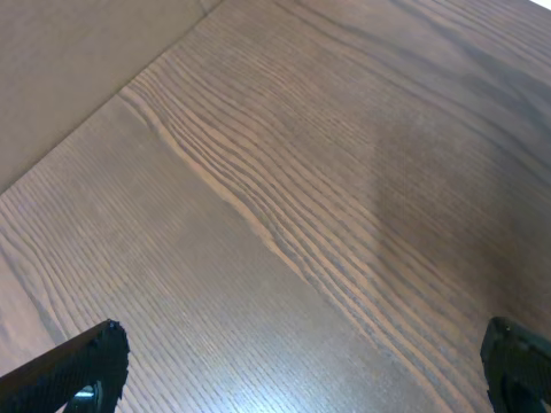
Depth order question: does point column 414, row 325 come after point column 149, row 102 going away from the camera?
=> Nope.
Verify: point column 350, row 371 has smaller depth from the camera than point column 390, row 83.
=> Yep.
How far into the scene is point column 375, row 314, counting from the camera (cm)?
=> Approximately 28.6 cm.
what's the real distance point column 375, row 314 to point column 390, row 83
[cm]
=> Approximately 21.7 cm.
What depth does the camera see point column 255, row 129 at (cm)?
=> Approximately 36.8 cm.
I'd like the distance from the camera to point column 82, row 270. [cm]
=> Approximately 35.6 cm.
